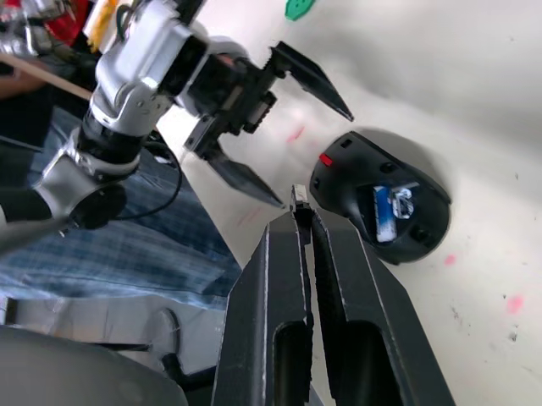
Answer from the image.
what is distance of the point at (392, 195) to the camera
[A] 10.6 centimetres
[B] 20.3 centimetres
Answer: B
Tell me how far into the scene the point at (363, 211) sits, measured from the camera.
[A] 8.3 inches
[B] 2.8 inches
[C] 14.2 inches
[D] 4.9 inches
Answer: A
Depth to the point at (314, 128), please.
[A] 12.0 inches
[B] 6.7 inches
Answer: A
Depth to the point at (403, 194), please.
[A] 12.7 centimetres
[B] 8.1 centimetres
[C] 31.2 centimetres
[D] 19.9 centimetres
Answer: D
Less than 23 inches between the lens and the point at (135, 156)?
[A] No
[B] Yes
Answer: B
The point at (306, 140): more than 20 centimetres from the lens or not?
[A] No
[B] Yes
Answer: B
